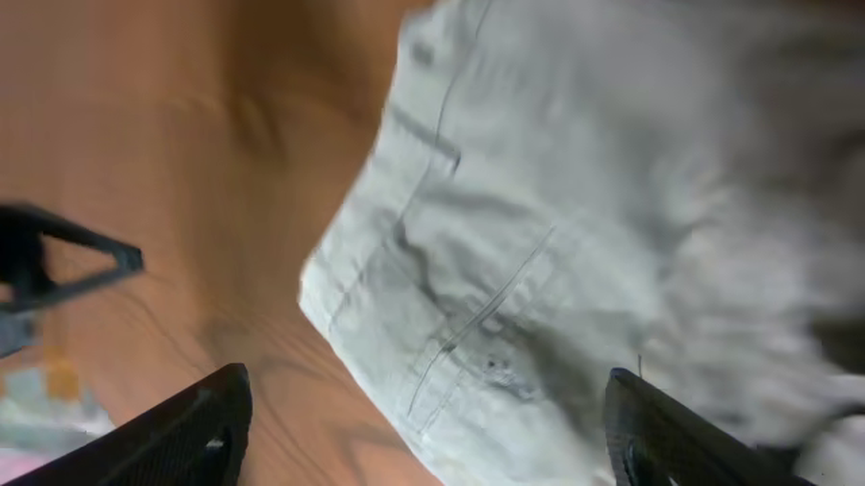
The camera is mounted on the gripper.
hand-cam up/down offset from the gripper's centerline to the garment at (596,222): Up 0.6 centimeters.
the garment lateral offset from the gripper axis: Right 6.6 centimeters.
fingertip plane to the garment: 8.9 centimeters.
